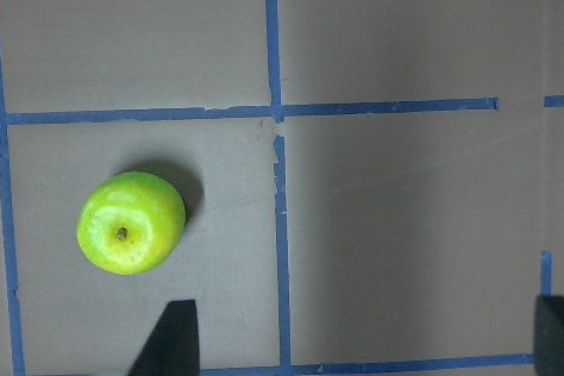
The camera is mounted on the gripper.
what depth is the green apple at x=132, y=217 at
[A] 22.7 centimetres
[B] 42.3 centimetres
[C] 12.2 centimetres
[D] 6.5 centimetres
B
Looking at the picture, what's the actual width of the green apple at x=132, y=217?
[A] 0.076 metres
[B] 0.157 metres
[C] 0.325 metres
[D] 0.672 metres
A
